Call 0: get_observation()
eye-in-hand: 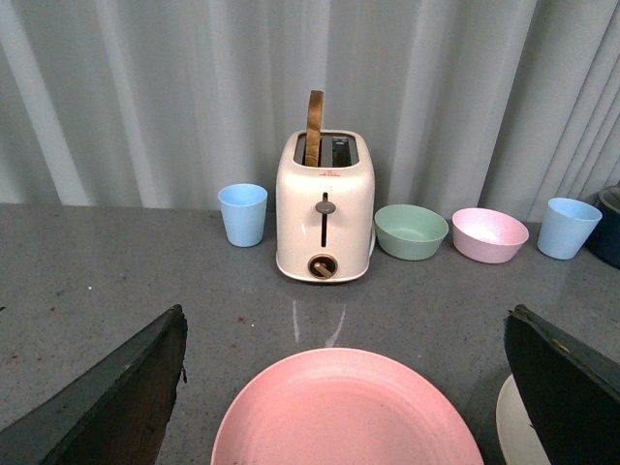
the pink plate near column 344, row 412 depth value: 15.4 in.
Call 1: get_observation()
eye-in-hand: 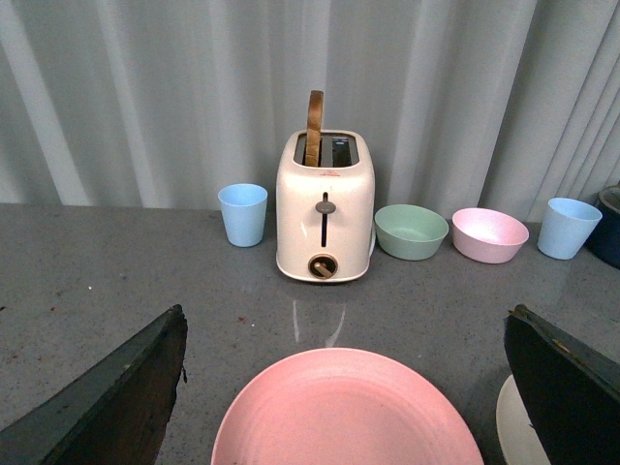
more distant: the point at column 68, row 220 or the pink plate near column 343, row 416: The point at column 68, row 220.
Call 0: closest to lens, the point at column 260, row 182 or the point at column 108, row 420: The point at column 108, row 420.
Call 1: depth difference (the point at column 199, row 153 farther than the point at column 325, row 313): 7.8 in.
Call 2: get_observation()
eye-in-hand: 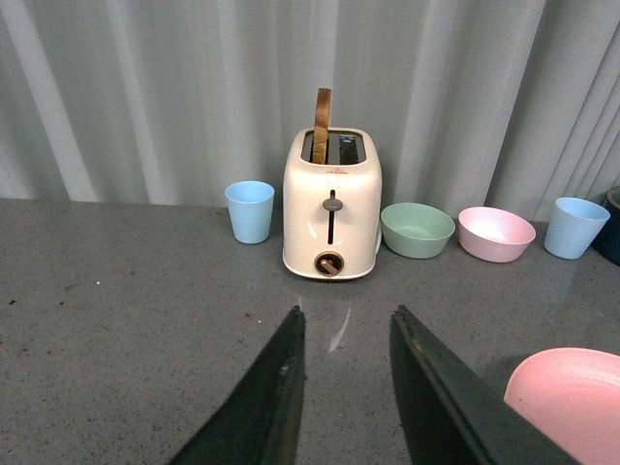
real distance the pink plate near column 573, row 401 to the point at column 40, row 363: 22.5 in.
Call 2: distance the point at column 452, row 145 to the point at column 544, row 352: 15.4 in.
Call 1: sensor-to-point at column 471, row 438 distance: 13.1 in.
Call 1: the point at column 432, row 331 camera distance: 19.3 in.
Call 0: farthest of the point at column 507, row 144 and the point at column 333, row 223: The point at column 507, row 144.
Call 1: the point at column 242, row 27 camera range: 22.6 in.
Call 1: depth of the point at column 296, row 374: 16.1 in.
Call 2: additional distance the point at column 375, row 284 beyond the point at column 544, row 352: 6.2 in.
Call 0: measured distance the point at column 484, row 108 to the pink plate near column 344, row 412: 19.4 in.
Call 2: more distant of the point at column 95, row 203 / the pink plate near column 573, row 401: The point at column 95, row 203.
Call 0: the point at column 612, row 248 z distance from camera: 24.4 in.
